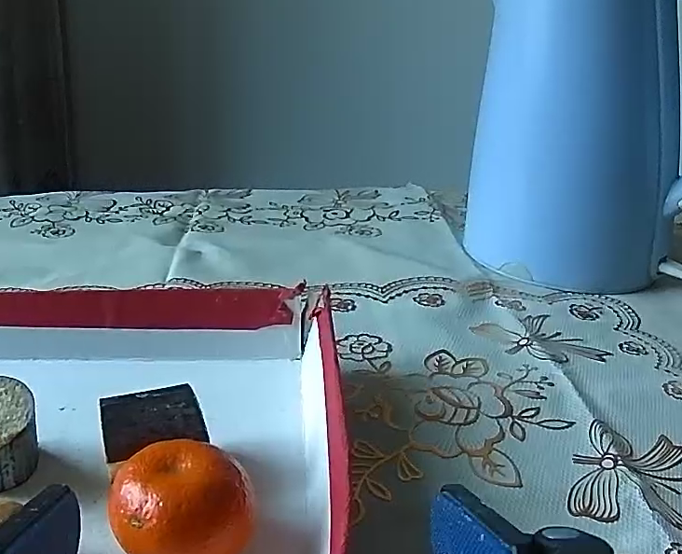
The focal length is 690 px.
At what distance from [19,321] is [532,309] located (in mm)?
288

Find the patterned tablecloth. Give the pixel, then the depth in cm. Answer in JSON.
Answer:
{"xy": [636, 417], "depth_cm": 29.5}

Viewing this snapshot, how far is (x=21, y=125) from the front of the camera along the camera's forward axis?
1240 millimetres

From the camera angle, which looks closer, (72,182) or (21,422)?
(21,422)

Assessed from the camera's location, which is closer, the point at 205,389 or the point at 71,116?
the point at 205,389

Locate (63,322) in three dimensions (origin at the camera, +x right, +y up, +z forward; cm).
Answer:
(-13.1, -2.0, 31.1)

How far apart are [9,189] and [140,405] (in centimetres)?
116.6

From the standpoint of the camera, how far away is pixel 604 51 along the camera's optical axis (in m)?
0.404

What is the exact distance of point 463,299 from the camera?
416 millimetres

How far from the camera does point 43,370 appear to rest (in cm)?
30.1

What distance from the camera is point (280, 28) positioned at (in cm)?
113.9

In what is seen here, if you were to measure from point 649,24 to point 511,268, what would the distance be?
7.46 inches

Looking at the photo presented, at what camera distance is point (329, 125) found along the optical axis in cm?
117.6

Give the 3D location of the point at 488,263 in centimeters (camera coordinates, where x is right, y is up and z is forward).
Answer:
(10.3, 1.0, 47.9)

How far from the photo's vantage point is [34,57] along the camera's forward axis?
1.235m

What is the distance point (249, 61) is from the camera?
1172 millimetres

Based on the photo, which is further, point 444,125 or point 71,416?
point 444,125

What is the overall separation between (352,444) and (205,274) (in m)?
0.195

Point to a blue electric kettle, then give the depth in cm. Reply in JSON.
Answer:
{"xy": [590, 118], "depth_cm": 41.9}
